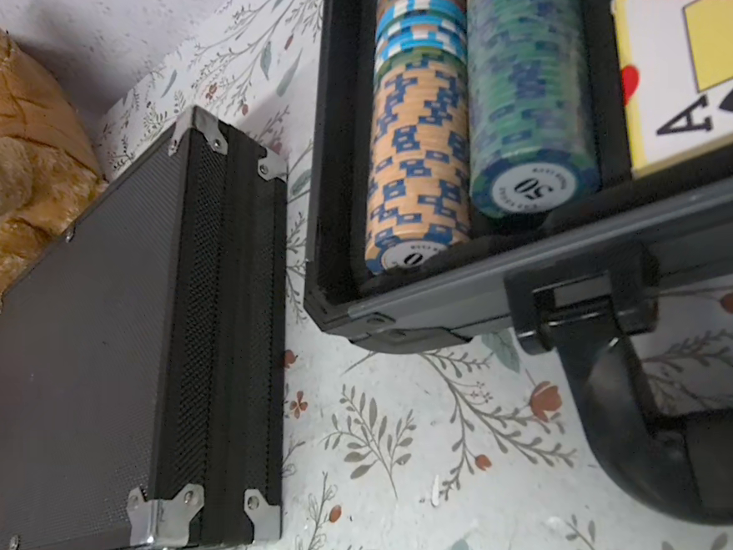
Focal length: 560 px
Compute the depth of point column 168, row 513 in camera coordinates. Measure in inches. Digits only.
=> 8.6
Which is the far one, point column 503, row 115 or point column 27, row 495?
=> point column 27, row 495
I want the one farther from the camera, point column 2, row 84 or point column 658, row 246.
=> point column 2, row 84
Is point column 266, row 188 in excess of 7 inches from the lens? Yes or no?
=> yes
